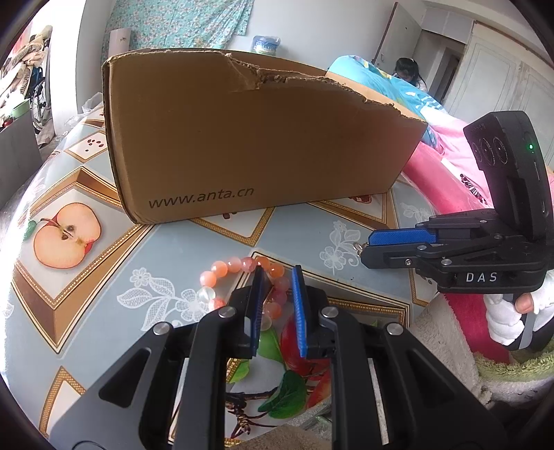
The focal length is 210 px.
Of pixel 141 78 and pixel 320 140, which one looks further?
pixel 320 140

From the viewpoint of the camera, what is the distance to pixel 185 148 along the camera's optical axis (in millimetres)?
107

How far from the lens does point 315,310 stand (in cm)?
8.5

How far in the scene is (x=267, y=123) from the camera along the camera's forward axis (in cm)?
11.8

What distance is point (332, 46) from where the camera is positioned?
167.7 cm

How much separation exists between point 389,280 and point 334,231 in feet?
0.216

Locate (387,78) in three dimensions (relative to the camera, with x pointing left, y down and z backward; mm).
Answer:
(-487, -634, -700)

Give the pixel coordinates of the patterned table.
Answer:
(87, 312)

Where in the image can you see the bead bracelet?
(239, 277)

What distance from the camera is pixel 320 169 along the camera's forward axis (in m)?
0.170

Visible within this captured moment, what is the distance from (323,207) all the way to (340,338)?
0.492 feet

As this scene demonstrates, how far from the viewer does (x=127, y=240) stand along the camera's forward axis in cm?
12.1

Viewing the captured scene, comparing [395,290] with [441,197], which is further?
[441,197]

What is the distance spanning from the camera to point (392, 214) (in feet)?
0.765

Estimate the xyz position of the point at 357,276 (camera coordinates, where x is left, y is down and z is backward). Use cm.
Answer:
(-6.1, 4.4, -15.3)

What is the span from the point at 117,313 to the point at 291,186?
15.6cm

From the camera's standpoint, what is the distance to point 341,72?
1.650 feet

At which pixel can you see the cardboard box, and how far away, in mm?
(256, 138), 123 mm

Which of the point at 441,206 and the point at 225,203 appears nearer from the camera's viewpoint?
the point at 225,203

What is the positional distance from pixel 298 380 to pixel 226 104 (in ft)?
0.502
